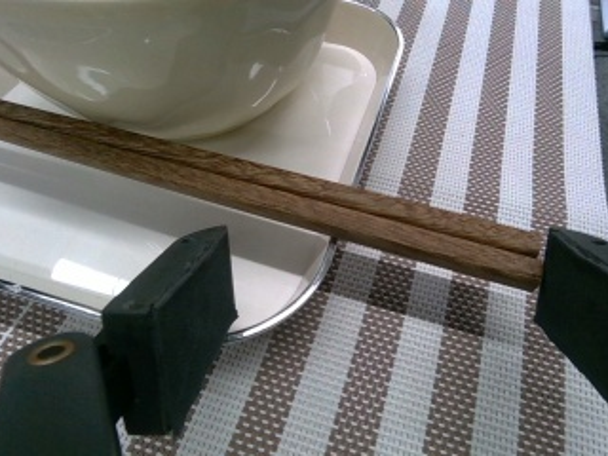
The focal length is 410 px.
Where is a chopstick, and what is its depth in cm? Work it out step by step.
Pixel: (111, 149)
Opposite edges: (237, 207), (249, 161)
Size in the image = √((249 − 237)² + (207 − 161)²) = 48 px
Physical size ≈ 1.3 cm
Distance from the camera = focal length × physical size ÷ size in the image = 410 × 1.3 ÷ 48 = 11.1 cm
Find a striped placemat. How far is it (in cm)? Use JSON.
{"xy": [413, 365], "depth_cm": 11.0}
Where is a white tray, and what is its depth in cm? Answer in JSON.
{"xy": [59, 227], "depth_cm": 12.7}
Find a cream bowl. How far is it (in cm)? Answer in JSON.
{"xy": [170, 69], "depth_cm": 9.9}
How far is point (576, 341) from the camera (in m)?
0.080
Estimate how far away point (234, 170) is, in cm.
11.2
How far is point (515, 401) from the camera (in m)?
0.105
